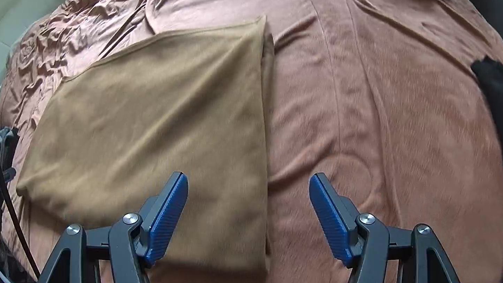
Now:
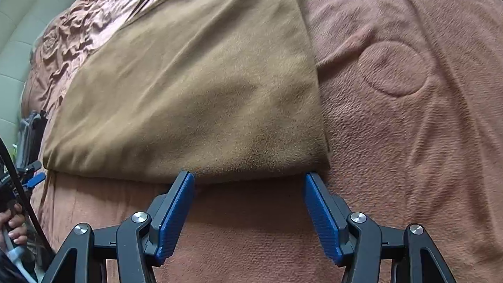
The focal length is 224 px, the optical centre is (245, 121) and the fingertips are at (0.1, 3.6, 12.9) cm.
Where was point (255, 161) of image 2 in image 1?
[212, 263]
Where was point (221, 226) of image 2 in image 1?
out of view
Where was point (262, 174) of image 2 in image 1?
[217, 270]
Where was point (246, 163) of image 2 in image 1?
[205, 263]
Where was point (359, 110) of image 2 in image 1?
[300, 223]
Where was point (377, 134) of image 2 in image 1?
[312, 244]
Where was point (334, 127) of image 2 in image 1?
[277, 236]
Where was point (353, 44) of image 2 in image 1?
[308, 158]
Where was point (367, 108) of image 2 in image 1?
[307, 222]
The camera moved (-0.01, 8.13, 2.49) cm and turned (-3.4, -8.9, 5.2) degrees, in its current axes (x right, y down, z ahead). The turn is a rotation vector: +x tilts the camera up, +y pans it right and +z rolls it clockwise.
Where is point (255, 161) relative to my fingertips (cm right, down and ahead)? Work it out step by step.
Same point in image 1: (212, 263)
Lens distortion: too large to triangulate
Depth by eye ≈ 14.4 cm
Right of the camera = (x - centre x) × depth / focal length = (255 - 245) × 14.4 / 224 = 0.6 cm
Down from the camera = (y - centre y) × depth / focal length = (161 - 121) × 14.4 / 224 = 2.6 cm
Offset = (right, down, depth) - fingertips = (0.6, 2.6, 14.4) - (0.1, 3.6, 12.9) = (0.5, -1.0, 1.5) cm
Between the fingers? no
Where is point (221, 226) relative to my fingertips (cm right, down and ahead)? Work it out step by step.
Same point in image 1: out of view, so can't triangulate
Depth by eye ≈ 16.7 cm
Right of the camera ≈ -2.0 cm
Down from the camera ≈ 8.5 cm
Offset = (right, down, depth) - fingertips = (-2.0, 8.5, 16.7) - (0.1, 3.6, 12.9) = (-2.1, 4.9, 3.8) cm
Between the fingers? no
